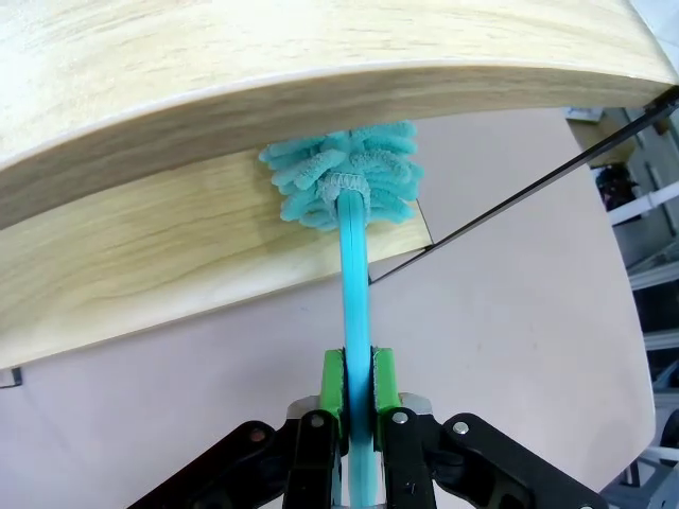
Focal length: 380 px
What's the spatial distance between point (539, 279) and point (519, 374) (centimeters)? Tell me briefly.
Looks like 12.1 cm.
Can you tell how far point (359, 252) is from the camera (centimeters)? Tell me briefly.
Estimated at 13.9 cm.
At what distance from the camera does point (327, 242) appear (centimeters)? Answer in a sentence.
It's 21.9 cm away.
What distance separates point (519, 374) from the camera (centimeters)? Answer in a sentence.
It's roughly 40.4 cm from the lens.
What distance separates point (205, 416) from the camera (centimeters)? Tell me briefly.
About 32.8 cm from the camera.
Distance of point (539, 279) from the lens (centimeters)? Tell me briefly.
About 43.7 cm from the camera.
